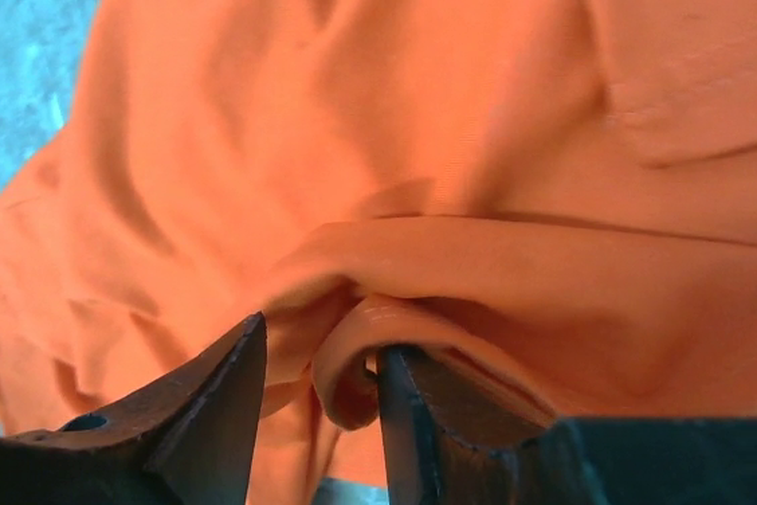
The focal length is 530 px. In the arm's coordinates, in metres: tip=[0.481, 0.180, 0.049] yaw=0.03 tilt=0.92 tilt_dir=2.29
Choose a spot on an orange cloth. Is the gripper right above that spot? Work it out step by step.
Orange cloth: pixel (471, 152)
Spot straight below the gripper: (330, 325)
Offset right in the picture ≈ 0.034 m
Offset up in the picture ≈ 0.049 m
Picture right, in the arm's axes = (cos(yaw), sin(yaw)) = (cos(0.03), sin(0.03)) = (1.000, 0.030)
Picture up, in the arm's axes = (-sin(yaw), cos(yaw)) = (-0.030, 1.000)
Move = offset right * picture right + offset up * picture up = 0.034 * (1.000, 0.030) + 0.049 * (-0.030, 1.000) = (0.033, 0.050) m
Goal = tip + move = (0.481, 0.180) + (0.033, 0.050) = (0.514, 0.230) m
Distance to move = sqrt(0.033^2 + 0.050^2) = 0.060 m
Lined up (within 0.02 m)? 0.060 >= 0.02, so no
